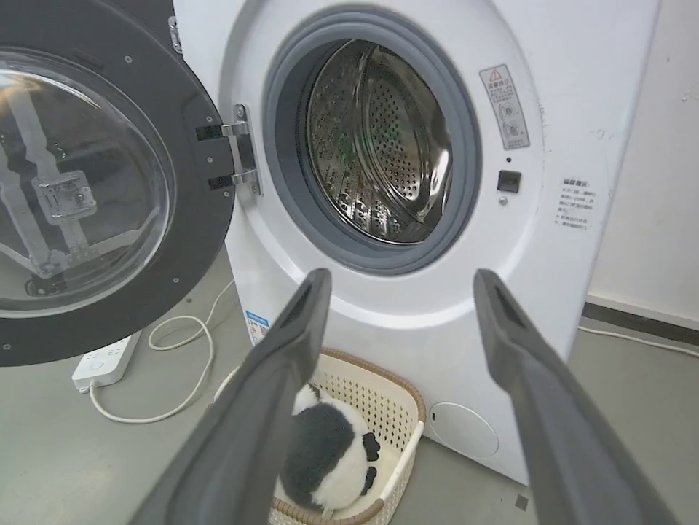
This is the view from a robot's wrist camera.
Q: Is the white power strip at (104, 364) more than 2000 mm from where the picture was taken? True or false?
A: false
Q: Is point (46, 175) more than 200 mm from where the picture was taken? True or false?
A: true
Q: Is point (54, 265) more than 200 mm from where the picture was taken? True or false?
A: true
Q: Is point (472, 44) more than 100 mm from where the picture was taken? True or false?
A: true
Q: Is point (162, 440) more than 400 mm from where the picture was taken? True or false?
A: true
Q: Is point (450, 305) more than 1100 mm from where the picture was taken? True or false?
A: false
